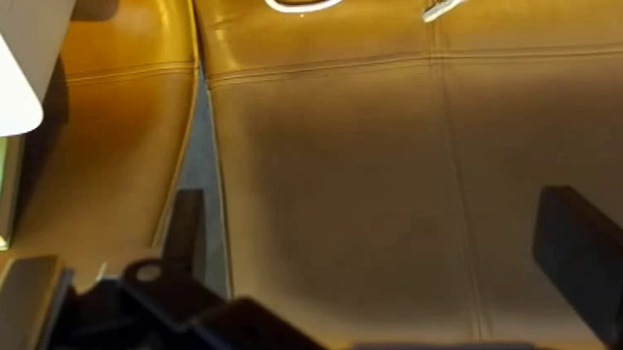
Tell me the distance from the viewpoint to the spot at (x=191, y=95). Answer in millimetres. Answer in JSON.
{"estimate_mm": 538}
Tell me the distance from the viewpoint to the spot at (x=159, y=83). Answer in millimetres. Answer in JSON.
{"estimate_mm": 543}
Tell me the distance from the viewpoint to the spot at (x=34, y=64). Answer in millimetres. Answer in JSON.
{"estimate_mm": 422}
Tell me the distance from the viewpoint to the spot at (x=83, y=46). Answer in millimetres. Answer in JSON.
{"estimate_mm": 554}
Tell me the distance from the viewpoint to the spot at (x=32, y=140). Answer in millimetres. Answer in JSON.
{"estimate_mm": 546}
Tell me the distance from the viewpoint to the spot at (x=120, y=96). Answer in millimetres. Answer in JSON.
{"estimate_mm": 549}
